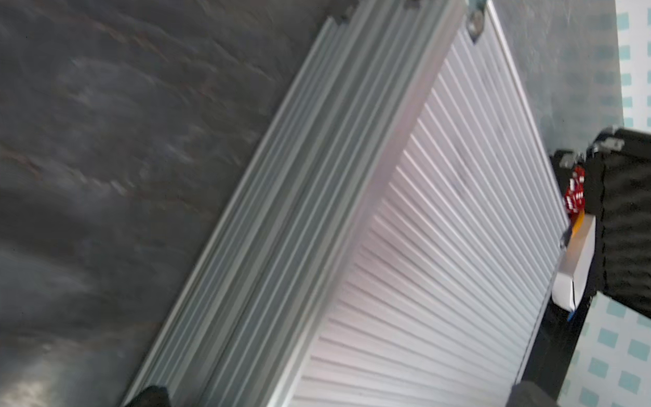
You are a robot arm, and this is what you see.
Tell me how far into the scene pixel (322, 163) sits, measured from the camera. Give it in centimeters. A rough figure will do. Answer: about 11 centimeters
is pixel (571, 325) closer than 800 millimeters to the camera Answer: yes
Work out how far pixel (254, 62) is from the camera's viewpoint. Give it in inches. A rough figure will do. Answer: about 5 inches
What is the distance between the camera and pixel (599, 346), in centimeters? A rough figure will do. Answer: about 69 centimeters
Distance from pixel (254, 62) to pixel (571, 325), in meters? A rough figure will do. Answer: about 0.55 meters
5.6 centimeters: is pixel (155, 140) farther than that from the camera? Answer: yes
